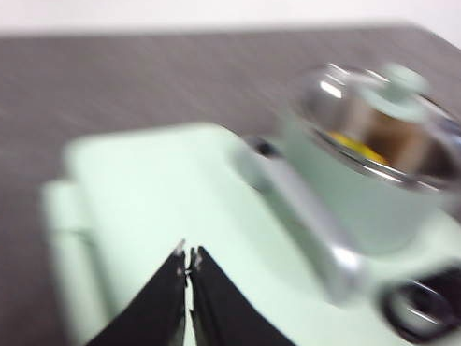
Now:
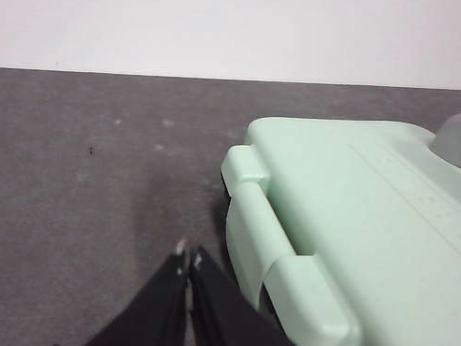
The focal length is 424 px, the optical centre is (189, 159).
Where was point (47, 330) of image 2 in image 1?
out of view
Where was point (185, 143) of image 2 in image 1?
[20, 137]
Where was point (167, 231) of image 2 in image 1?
[3, 262]
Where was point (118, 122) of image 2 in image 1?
out of view
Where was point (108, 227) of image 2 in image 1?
out of view
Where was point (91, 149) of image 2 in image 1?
out of view
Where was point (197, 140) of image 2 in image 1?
[33, 130]
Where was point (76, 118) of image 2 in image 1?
out of view
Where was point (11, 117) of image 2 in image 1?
out of view
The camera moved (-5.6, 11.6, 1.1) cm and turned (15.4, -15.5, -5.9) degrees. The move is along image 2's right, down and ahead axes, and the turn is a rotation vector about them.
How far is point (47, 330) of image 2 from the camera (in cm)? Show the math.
In image 1: out of view, so can't triangulate
Depth by eye ≈ 25.8 cm
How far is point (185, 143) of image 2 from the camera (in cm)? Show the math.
In image 1: (20, 137)
Lens distortion: small
Corrected for the turn = (20, 137) rotated by (-15.4, 15.5, 5.9) degrees = (139, 240)
Shift in y = 240 - 143 = 97 px
Pixels from centre = 240 - 159 = 81 px
Depth = (focal length · move down - pixels from centre · move ahead) / shift = (424 · 11.6 - 81 · 1.1) / 97 = (4918.4 - 89.1) / 97 = 4829.3 / 97 = 49.8 cm
